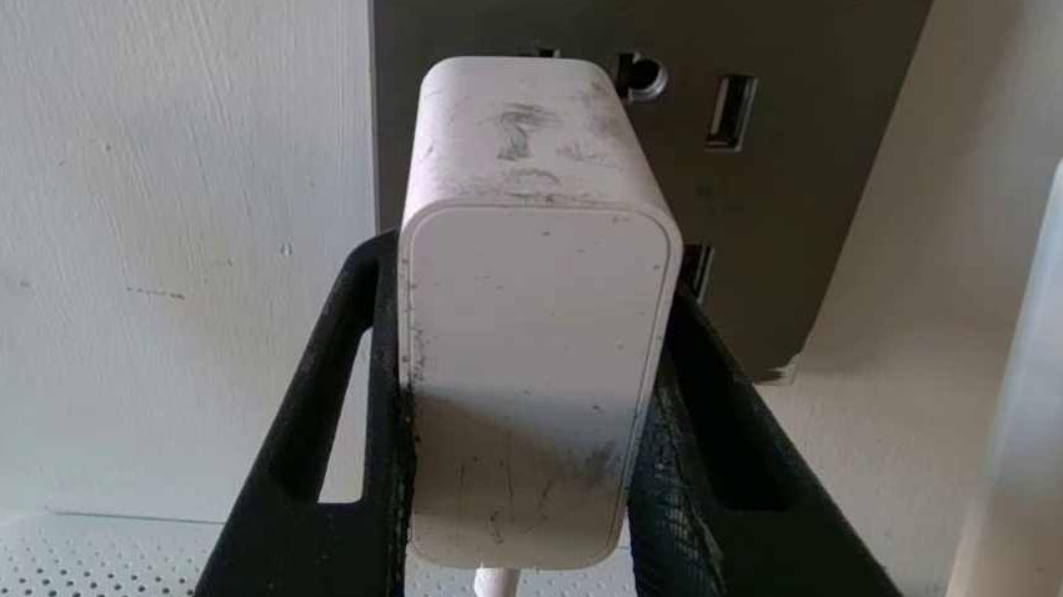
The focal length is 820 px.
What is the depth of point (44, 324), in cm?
19.6
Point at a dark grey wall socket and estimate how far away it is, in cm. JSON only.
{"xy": [748, 28], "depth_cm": 13.5}
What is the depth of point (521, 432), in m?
0.099
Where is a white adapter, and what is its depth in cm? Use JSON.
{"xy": [537, 252], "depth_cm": 8.6}
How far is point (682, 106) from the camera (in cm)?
14.3
